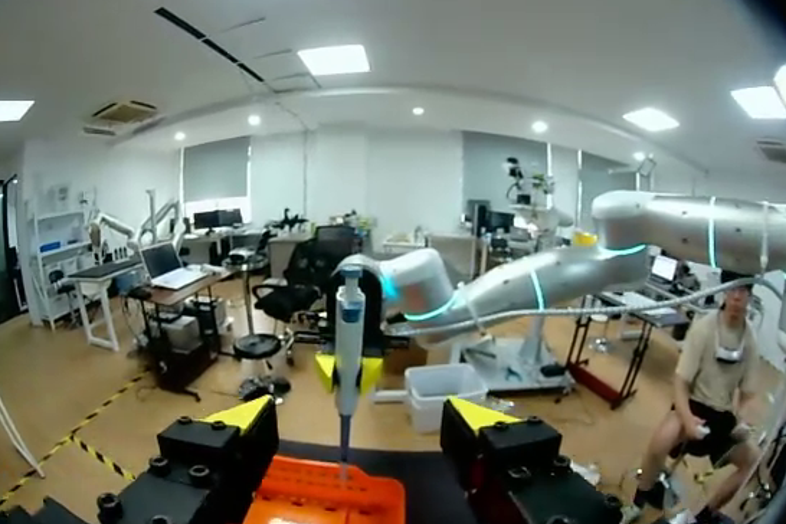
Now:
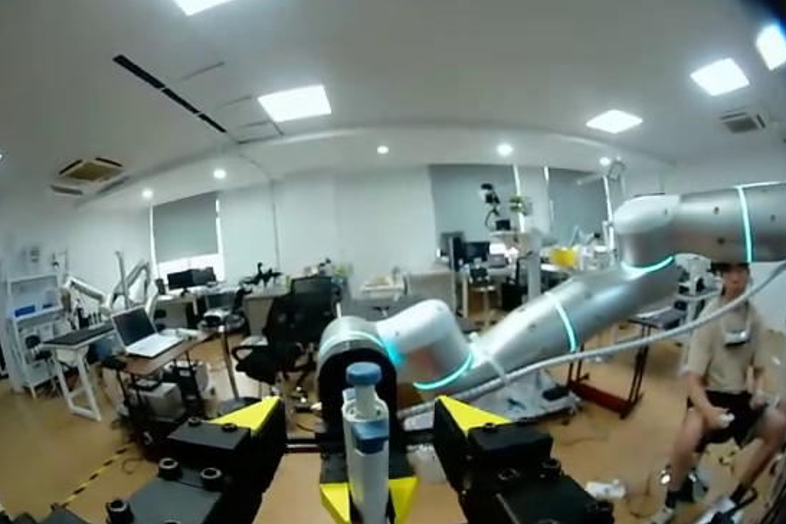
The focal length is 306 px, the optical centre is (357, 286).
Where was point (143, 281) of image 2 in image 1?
[170, 219]
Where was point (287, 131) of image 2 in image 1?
[324, 85]
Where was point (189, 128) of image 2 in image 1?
[226, 76]
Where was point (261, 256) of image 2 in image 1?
[288, 202]
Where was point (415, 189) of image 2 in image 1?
[447, 153]
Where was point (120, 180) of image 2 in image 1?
[154, 122]
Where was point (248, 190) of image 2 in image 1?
[281, 137]
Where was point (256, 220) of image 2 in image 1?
[287, 167]
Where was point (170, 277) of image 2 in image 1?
[197, 216]
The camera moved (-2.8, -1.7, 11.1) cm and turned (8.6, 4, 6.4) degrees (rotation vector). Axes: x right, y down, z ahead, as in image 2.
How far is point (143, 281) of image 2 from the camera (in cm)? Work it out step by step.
In image 1: (170, 219)
Lens distortion: too large to triangulate
Estimated depth ≈ 436.1 cm
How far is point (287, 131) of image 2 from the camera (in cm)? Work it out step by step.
In image 1: (324, 85)
Lens distortion: too large to triangulate
Estimated depth ≈ 313.7 cm
